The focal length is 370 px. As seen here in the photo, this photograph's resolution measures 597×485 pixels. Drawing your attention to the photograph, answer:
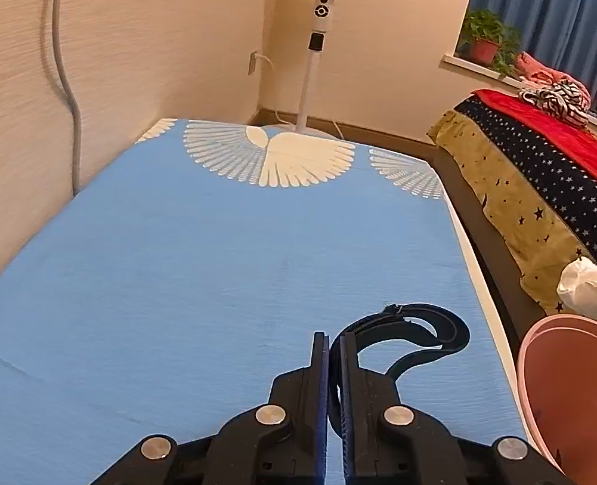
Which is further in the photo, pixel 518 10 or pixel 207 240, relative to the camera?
pixel 518 10

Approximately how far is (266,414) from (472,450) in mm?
47

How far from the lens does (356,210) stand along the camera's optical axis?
17.21 inches

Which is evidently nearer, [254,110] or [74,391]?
[74,391]

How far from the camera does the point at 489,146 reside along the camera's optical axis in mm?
834

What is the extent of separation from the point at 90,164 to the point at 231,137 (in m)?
0.223

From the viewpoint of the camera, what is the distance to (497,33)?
4.598 ft

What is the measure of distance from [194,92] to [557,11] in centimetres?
228.4

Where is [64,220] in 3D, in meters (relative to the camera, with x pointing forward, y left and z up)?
(0.331, 0.249, 0.024)

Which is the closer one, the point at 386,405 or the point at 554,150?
the point at 386,405

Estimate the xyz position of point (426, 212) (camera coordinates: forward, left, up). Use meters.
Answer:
(0.440, -0.159, 0.038)

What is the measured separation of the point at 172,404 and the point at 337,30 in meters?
1.498

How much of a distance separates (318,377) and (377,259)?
28.4 cm

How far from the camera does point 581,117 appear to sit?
778mm

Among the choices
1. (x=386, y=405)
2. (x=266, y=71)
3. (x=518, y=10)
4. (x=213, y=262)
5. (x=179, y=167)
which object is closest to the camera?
(x=386, y=405)

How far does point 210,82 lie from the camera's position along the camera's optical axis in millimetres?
831

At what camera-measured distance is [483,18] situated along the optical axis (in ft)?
4.578

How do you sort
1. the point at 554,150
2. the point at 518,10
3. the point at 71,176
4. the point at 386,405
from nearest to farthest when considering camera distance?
1. the point at 386,405
2. the point at 71,176
3. the point at 554,150
4. the point at 518,10

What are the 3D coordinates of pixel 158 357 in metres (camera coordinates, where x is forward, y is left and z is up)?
(0.237, 0.100, -0.079)

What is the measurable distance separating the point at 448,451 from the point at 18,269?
1.161 ft

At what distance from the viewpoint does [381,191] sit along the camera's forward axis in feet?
1.580

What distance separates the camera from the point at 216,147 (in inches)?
20.59

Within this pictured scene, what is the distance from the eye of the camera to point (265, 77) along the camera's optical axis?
147.6 cm
